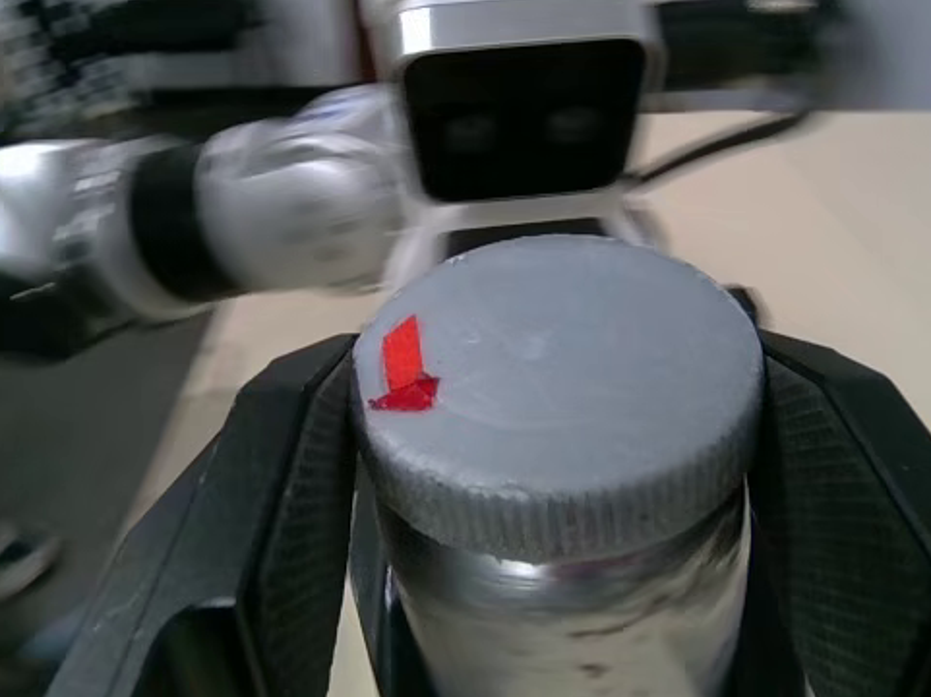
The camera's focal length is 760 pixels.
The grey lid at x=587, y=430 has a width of 4cm.
